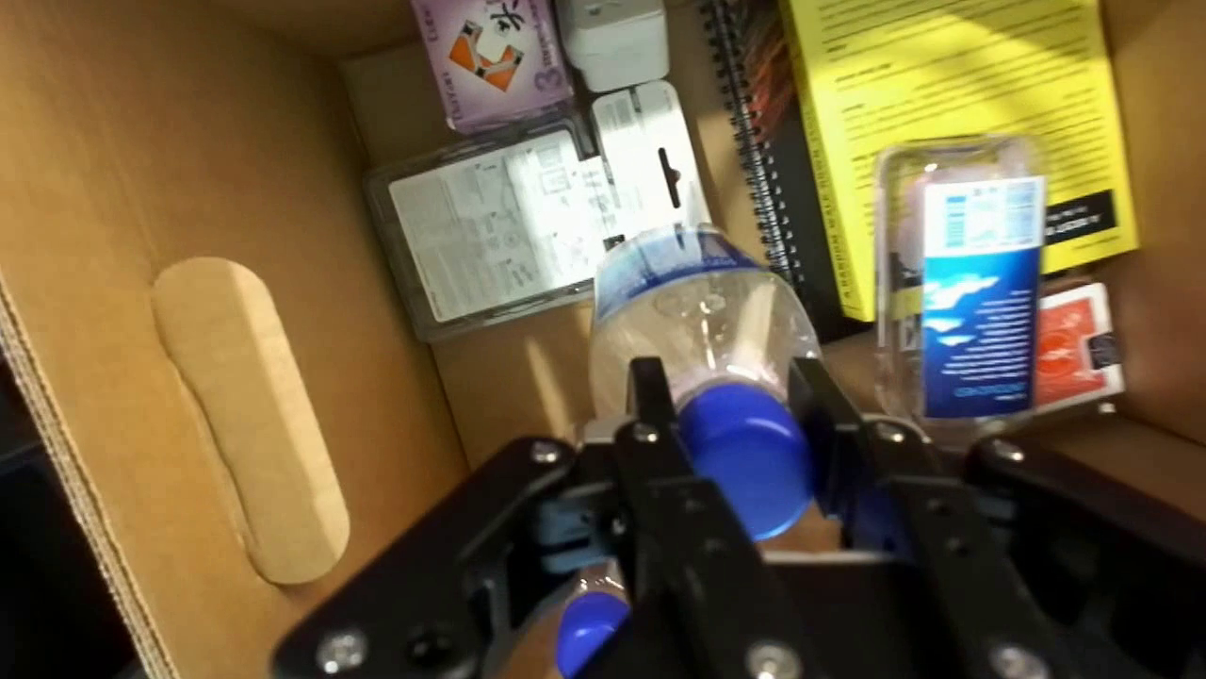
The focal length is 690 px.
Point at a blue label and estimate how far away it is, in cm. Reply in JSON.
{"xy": [982, 213], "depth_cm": 28.6}
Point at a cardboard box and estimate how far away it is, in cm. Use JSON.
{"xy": [190, 147], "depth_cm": 23.0}
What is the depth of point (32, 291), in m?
0.158
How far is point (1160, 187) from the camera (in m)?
0.326
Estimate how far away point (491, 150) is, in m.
0.367
